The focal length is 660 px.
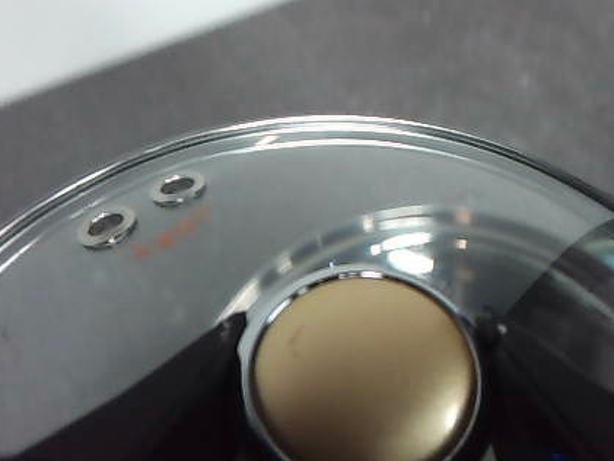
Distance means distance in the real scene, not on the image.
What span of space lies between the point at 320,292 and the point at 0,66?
2.191 feet

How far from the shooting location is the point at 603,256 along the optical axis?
0.17 metres

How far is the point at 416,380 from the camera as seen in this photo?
0.346ft

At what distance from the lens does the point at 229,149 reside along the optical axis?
0.663 feet

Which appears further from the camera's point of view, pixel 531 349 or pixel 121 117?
pixel 121 117

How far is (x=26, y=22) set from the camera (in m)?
0.67

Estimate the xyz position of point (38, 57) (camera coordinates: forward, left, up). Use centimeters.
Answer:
(69.5, 27.2, 17.7)

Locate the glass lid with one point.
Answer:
(178,286)

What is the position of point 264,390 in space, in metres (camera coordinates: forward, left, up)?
(0.107, 0.007, -0.025)

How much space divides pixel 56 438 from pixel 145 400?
1.3 cm

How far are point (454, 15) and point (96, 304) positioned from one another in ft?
2.12

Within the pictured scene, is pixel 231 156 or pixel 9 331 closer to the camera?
pixel 9 331

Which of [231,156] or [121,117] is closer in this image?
[231,156]

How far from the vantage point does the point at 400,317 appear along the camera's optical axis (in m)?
0.11

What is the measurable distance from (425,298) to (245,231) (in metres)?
0.08

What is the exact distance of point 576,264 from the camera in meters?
0.17

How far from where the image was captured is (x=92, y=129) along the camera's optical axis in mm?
673

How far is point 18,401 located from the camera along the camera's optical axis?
6.25 inches
